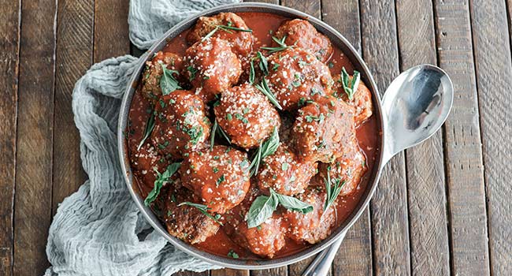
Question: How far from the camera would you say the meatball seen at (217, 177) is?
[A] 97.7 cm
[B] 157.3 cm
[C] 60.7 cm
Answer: C

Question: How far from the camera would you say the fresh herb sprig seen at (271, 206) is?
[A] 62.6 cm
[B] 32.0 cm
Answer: A

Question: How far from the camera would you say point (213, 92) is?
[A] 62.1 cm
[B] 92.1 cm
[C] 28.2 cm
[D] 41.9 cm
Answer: A

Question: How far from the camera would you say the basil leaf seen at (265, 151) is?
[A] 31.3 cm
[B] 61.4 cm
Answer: B

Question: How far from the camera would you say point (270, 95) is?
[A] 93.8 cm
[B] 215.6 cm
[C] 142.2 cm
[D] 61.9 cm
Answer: D

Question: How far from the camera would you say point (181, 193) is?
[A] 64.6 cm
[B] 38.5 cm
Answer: A

